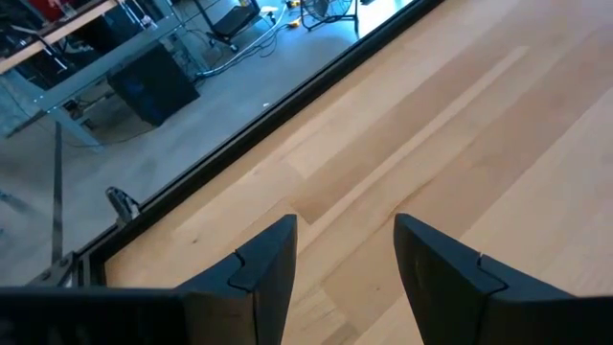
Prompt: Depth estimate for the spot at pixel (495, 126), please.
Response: 0.269 meters

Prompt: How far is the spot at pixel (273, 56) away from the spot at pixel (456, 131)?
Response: 2.513 meters

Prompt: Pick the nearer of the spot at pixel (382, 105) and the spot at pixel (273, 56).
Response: the spot at pixel (382, 105)

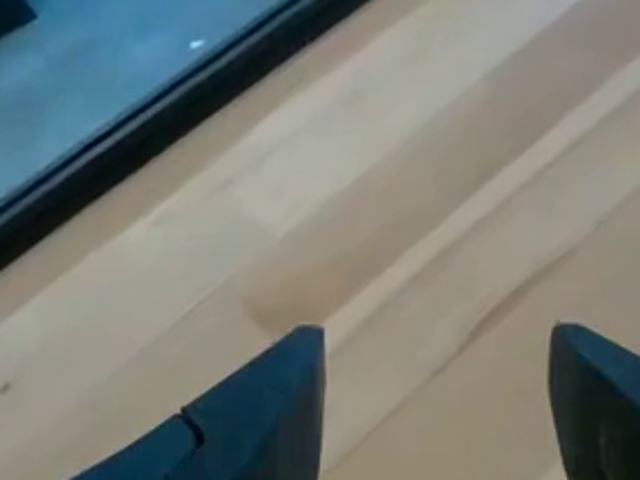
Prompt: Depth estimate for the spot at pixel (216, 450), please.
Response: 0.068 meters

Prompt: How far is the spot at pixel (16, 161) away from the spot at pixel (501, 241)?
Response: 1.881 meters

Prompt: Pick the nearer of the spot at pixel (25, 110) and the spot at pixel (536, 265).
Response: the spot at pixel (536, 265)

